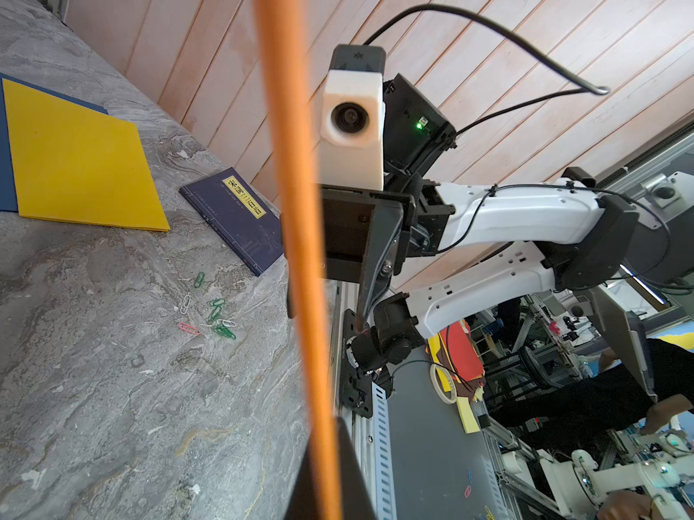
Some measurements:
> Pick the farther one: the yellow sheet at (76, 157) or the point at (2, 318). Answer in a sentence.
Between the point at (2, 318) and the yellow sheet at (76, 157), the one that lies farther from the camera is the yellow sheet at (76, 157).
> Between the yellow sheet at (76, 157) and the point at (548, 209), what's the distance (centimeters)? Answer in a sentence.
As the crow flies, the yellow sheet at (76, 157) to the point at (548, 209) is 57.9 centimeters.
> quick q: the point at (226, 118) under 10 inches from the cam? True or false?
False
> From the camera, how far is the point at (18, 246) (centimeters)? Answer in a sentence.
In camera coordinates, the point at (18, 246) has a depth of 26.2 centimeters.
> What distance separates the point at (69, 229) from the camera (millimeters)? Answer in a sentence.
The distance between the lens and the point at (69, 229) is 303 millimeters.
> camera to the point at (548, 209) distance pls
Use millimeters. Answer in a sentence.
From the viewpoint of this photo, the point at (548, 209) is 350 millimeters away.
